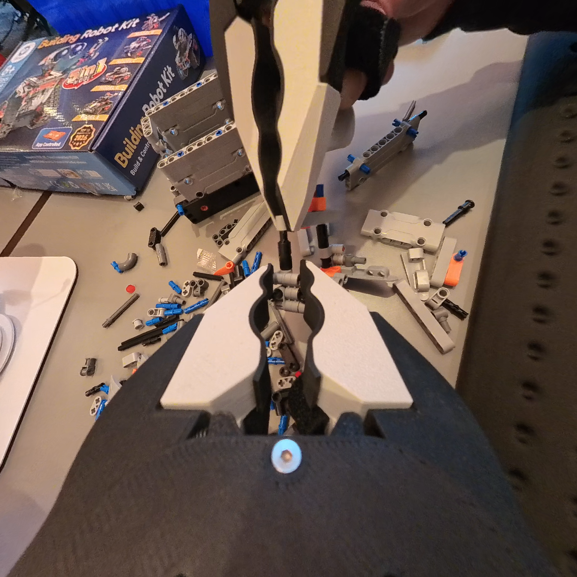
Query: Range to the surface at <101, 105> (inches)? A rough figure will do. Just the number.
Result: 10
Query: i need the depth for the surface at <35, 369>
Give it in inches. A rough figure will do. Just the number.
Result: 9
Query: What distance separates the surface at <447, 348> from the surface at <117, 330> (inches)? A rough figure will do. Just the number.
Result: 11
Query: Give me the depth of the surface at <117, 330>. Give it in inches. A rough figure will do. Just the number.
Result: 9
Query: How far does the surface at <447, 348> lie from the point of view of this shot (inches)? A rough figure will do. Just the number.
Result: 6
